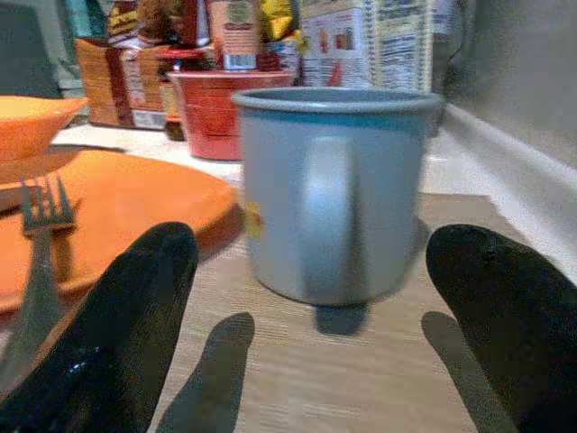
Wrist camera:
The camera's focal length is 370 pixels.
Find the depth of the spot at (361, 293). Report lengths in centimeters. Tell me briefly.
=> The depth of the spot at (361, 293) is 14 centimeters.
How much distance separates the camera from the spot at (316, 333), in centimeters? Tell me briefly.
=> Relative to the camera, the spot at (316, 333) sits at a depth of 13 centimeters.
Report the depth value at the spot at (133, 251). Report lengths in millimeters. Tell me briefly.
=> Seen from the camera, the spot at (133, 251) lies at a depth of 75 millimeters.
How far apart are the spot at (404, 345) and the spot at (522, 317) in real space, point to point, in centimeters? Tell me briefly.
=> The straight-line distance between the spot at (404, 345) and the spot at (522, 317) is 6 centimeters.
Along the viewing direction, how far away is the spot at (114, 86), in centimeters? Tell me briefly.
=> Along the camera's viewing axis, the spot at (114, 86) is 50 centimeters out.
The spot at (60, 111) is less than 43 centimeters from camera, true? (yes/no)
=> Yes
